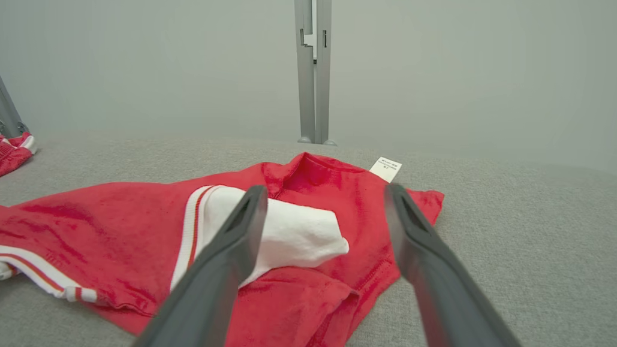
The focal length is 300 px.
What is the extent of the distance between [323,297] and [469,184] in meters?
0.260

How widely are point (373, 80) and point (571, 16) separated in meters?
0.392

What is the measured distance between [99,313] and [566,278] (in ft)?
1.180

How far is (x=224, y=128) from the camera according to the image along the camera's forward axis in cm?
84.4

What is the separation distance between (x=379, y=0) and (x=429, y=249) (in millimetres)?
649

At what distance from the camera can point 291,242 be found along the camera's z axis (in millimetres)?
191

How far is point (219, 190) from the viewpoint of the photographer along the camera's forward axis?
22.3 centimetres

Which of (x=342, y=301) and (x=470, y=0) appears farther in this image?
(x=470, y=0)

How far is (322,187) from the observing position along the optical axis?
0.331 metres

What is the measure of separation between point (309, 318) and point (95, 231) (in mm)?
202

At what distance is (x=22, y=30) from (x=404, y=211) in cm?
120.2

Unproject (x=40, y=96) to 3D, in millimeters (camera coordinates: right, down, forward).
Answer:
(-858, -248, 931)

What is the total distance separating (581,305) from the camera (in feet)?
0.688

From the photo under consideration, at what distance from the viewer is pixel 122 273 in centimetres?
22.7

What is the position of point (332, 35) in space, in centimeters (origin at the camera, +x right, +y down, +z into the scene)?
(5.4, -30.6, 64.9)

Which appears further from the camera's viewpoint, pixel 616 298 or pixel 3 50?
pixel 3 50

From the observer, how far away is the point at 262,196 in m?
0.104

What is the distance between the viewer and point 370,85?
0.687 m

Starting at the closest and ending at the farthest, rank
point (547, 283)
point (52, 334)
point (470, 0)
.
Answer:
point (52, 334), point (547, 283), point (470, 0)

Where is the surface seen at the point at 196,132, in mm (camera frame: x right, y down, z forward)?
(-327, -119, 872)

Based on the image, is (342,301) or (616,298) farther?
(616,298)

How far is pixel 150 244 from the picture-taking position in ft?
0.748

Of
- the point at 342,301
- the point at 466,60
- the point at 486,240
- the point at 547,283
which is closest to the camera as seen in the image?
the point at 342,301
